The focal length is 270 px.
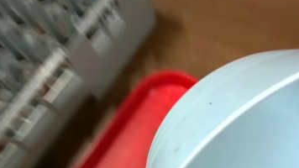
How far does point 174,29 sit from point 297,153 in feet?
0.996

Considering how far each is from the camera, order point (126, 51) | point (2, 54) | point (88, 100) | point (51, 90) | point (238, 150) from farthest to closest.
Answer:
point (2, 54) → point (126, 51) → point (88, 100) → point (51, 90) → point (238, 150)

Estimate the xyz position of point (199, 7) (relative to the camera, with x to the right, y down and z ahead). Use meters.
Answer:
(0.076, -0.117, 0.431)

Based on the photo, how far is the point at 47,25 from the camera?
442 millimetres

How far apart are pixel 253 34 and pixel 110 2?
203 millimetres

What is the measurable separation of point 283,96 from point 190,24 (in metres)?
0.296

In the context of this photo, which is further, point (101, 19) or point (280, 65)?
point (101, 19)

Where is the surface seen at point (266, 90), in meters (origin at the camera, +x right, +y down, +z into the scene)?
(0.028, 0.002, 0.067)

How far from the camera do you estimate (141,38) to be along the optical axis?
0.407m

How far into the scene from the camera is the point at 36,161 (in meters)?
0.312

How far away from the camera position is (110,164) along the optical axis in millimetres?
324

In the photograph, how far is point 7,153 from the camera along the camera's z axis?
27.5cm

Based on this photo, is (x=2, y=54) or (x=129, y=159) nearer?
(x=129, y=159)

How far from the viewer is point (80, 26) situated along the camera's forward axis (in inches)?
12.15

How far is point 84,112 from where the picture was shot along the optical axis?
367 millimetres

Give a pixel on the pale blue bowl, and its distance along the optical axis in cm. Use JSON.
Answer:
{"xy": [280, 156], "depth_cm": 14.0}

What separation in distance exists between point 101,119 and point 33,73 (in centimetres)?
13.3

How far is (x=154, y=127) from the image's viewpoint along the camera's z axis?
34.0 centimetres
